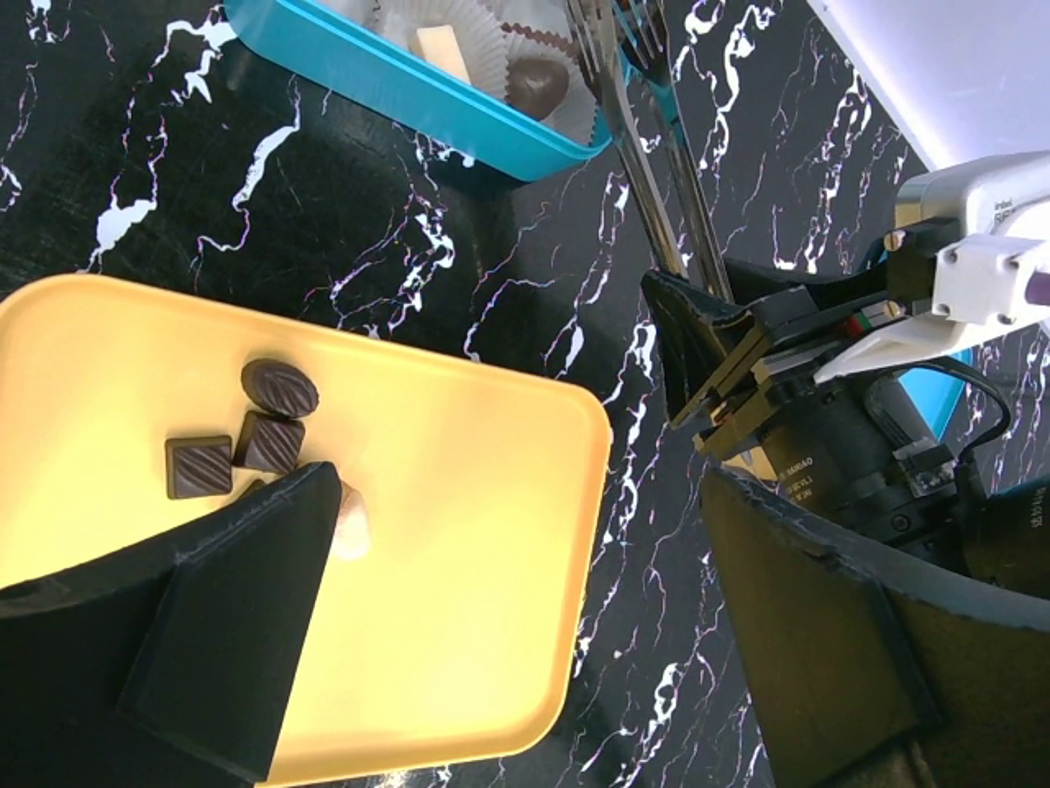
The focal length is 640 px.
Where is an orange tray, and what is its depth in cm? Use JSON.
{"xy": [435, 660], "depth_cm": 35.6}
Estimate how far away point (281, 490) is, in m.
0.12
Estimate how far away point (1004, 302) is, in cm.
15.0
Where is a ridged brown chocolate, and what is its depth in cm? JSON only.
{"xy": [274, 384], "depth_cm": 28.9}
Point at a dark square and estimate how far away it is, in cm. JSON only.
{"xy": [199, 460], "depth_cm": 27.4}
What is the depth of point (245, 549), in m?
0.10
